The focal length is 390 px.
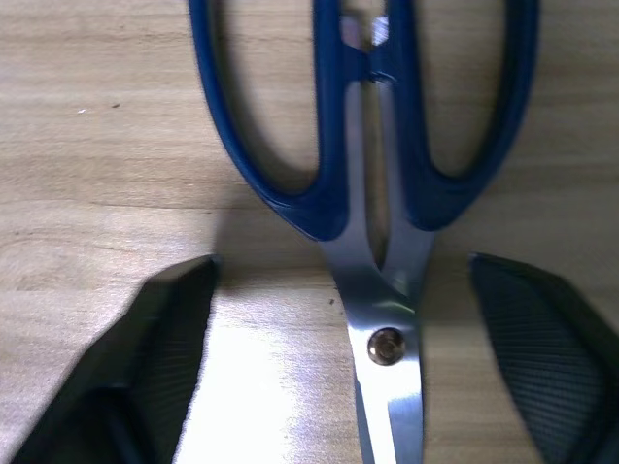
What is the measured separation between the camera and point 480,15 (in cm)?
9.9

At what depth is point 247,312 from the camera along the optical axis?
0.361 feet

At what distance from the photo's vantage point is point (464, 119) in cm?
10.4

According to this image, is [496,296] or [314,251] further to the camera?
[314,251]

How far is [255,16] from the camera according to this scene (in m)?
0.102

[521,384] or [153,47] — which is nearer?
[521,384]

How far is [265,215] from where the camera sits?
0.107m

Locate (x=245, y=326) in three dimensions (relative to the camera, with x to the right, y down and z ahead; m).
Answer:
(-0.019, 0.028, 0.111)

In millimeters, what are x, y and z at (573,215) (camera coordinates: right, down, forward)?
(73, -5, 104)

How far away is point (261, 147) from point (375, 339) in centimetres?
6.0

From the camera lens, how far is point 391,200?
99 millimetres

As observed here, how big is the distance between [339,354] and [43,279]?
3.56 inches

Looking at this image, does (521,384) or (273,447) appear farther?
(273,447)

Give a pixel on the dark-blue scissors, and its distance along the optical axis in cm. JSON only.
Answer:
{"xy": [373, 193], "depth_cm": 10.1}

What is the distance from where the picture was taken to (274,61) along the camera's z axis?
0.103 m

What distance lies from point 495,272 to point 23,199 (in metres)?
0.130

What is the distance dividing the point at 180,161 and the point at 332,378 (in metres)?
0.076

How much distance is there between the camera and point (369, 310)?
0.100 meters
